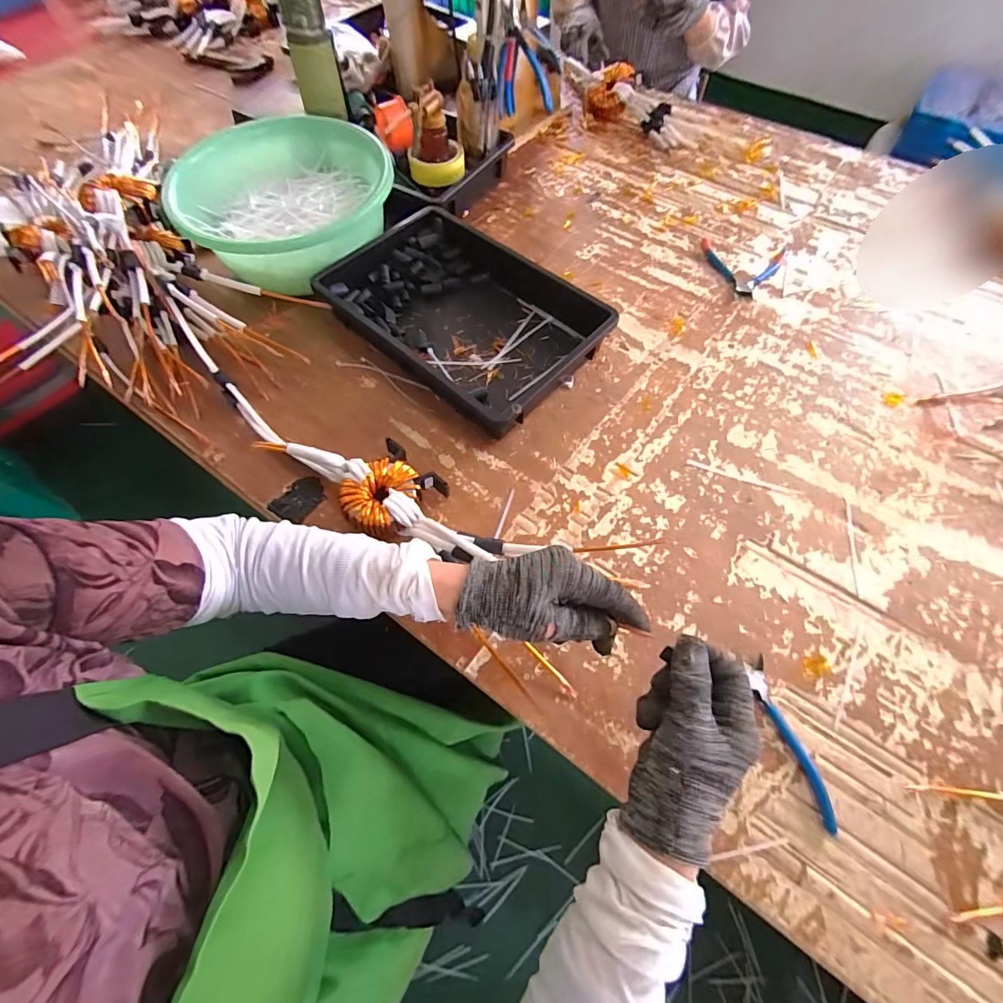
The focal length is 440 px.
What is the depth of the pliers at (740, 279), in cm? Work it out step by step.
Opposite edges: (700, 248), (784, 258)
True size across the line of sight ~ 13.5 cm
Size in pixels = sqrt((784 - 700)**2 + (258 - 248)**2) = 85 px
Distance from the camera = focal length * true size / size in pixels = 440 * 13.5 / 85 = 69.9 cm
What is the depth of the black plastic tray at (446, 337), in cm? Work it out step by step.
Opposite edges: (376, 240), (565, 381)
True size across the line of sight ~ 33.7 cm
Size in pixels = sqrt((565 - 376)**2 + (381 - 240)**2) = 236 px
Distance from the camera = focal length * true size / size in pixels = 440 * 33.7 / 236 = 62.8 cm
